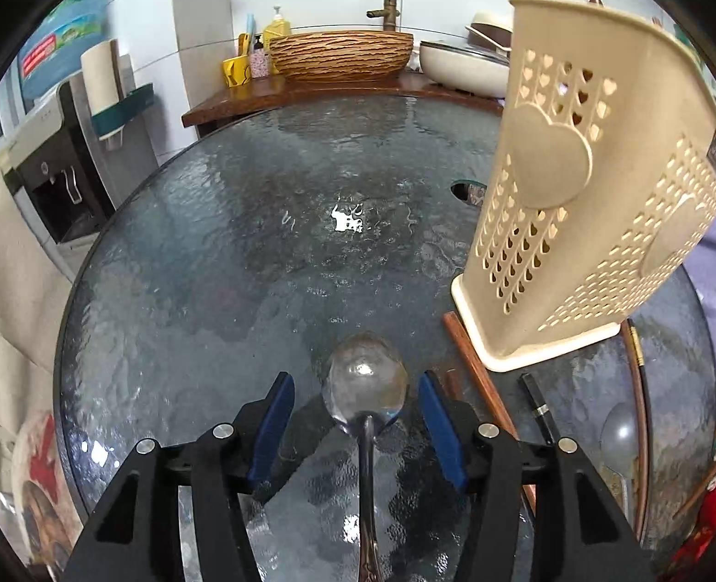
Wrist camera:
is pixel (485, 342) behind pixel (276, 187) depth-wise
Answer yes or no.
no
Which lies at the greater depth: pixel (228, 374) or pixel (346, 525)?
pixel (228, 374)
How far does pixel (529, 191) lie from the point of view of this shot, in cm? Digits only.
7.9
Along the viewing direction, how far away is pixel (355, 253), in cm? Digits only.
18.0
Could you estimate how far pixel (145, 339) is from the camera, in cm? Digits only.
13.8
